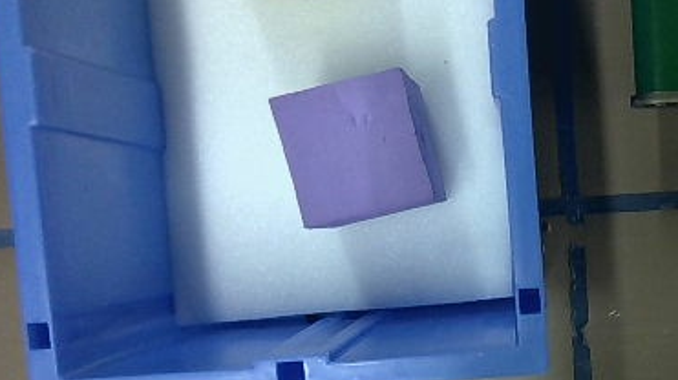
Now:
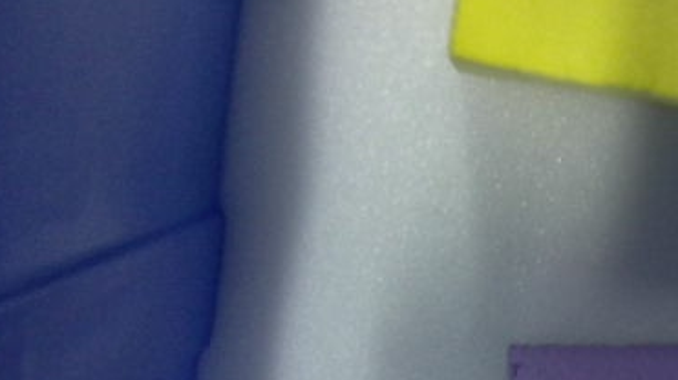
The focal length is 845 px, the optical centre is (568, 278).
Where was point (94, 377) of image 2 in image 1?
[104, 120]
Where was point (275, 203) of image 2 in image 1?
[180, 72]
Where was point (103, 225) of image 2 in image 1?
[95, 58]
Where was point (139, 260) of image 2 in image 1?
[115, 80]
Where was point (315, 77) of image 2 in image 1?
[184, 11]
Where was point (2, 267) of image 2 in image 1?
[58, 53]
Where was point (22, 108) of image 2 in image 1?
[55, 0]
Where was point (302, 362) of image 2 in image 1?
[209, 145]
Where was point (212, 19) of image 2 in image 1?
out of view
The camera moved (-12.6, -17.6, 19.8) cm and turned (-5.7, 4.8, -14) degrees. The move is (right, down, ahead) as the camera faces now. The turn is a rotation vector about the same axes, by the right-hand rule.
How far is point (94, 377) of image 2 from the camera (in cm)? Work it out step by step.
Match in image 1: (104, 120)
Lens distortion: small
Corrected for the turn = (104, 120) rotated by (5.7, -4.8, 14) degrees = (59, -106)
Shift in y = -106 − 377 = -483 px
Pixels from centre = -106 − 278 = -384 px
Depth = (focal length × move down − pixels from centre × move ahead) / shift = (845 × (-17.6) − (-384) × 19.8) / (-483) = (-14872 − (-7603.2)) / (-483) = -7268.8 / (-483) = 15.0 cm
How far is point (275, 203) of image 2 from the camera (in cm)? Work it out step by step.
Match in image 1: (180, 72)
Lens distortion: small
Corrected for the turn = (180, 72) rotated by (5.7, -4.8, 14) degrees = (153, -135)
Shift in y = -135 − 203 = -338 px
Pixels from centre = -135 − 278 = -413 px
Depth = (focal length × move down − pixels from centre × move ahead) / shift = (845 × (-17.6) − (-413) × 19.8) / (-338) = (-14872 − (-8177.4)) / (-338) = -6694.6 / (-338) = 19.8 cm
